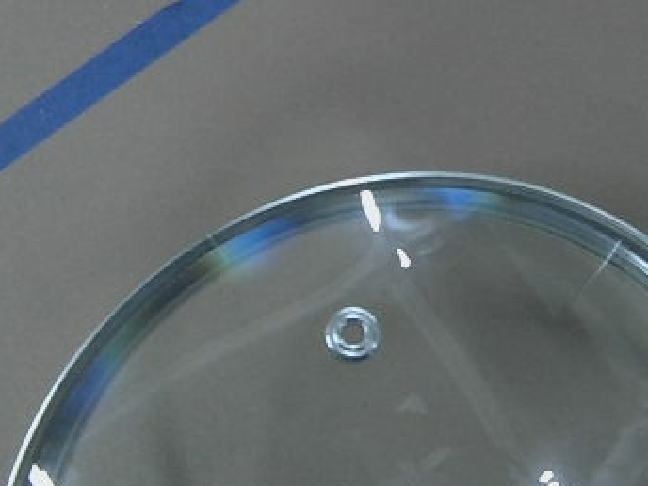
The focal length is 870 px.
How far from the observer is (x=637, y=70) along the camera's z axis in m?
0.211

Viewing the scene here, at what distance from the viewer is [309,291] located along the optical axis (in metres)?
0.222

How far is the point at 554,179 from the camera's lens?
0.215 meters

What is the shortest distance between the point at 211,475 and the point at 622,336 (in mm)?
109

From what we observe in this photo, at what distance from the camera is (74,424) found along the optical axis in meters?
0.228

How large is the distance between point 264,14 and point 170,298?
7.6 centimetres

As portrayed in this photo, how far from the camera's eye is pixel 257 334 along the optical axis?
224 millimetres

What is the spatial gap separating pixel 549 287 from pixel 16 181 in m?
0.139

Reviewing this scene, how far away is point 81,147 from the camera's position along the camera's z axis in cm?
23.1

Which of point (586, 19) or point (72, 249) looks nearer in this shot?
point (586, 19)

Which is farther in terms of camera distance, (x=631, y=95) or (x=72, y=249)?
(x=72, y=249)

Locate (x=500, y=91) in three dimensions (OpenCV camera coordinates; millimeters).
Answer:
(44, -38, 216)

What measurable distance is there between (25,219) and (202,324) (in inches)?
2.14

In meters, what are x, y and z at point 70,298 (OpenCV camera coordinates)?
(-0.065, 0.014, 0.233)

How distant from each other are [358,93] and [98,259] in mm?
79

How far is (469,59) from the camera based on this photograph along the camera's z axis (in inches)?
8.51

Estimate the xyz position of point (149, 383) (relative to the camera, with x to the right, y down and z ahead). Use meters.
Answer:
(-0.044, 0.035, 0.228)

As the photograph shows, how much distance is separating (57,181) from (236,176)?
4.7 centimetres

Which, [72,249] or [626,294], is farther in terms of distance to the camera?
[72,249]

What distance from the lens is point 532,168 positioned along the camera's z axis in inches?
8.48

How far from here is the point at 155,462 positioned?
0.229 metres
